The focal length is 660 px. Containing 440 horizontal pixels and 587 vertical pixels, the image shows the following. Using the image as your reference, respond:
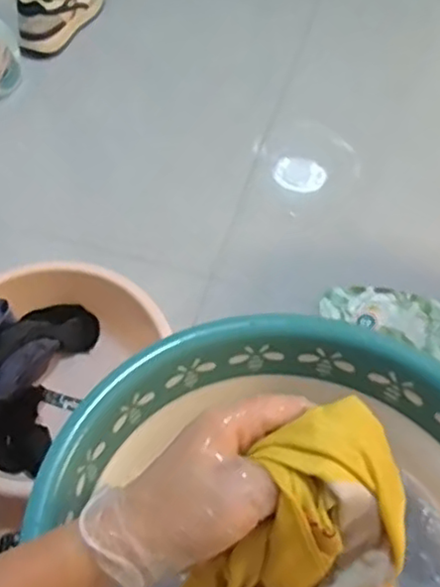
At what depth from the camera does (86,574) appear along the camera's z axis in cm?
30.3

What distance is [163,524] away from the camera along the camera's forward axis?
30.0cm

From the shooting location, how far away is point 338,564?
0.325 m

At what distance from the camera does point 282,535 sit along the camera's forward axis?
0.306 metres

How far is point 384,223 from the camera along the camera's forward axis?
2.158 metres

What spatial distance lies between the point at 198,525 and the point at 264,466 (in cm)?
4.0

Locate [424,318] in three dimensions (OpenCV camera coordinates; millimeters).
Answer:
(283, 37, 966)

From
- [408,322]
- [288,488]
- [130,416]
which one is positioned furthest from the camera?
[408,322]

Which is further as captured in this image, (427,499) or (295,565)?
(427,499)

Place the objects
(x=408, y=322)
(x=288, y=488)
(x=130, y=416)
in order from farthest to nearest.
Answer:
(x=408, y=322) > (x=130, y=416) > (x=288, y=488)

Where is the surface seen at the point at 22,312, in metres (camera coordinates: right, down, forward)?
(-0.278, 0.028, 0.902)

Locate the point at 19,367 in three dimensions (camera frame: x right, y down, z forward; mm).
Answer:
(-264, 98, 841)

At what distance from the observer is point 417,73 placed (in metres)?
1.922

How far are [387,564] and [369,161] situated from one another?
1.874 m

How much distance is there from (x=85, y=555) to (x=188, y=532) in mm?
50

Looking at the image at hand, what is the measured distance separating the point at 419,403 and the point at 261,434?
261 mm

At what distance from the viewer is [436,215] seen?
211.4 cm

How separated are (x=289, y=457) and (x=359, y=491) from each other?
0.109ft

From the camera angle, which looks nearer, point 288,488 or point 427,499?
point 288,488

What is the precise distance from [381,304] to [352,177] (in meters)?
1.327

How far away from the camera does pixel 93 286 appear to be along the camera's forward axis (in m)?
0.933

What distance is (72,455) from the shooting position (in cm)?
47.6
